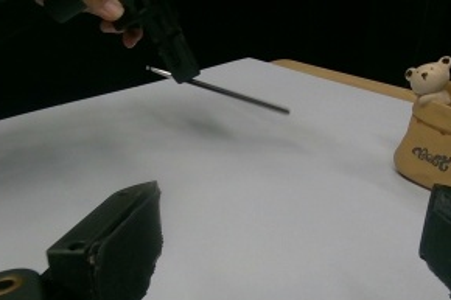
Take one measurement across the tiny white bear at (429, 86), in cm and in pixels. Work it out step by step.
Physical size ≈ 3.0 cm
Edges: (429, 62), (429, 101)
Apparent size = 101 − 62 = 39 px
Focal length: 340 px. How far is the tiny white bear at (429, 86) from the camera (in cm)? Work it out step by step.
Distance = focal length × physical size / apparent size = 340 × 3.0 / 39 = 26.2 cm
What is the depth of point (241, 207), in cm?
29.6
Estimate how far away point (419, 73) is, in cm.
26.3
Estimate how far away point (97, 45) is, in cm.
107.5
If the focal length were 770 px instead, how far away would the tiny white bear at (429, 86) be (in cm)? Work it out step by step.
Distance = focal length × physical size / apparent size = 770 × 3.0 / 39 = 59.2 cm
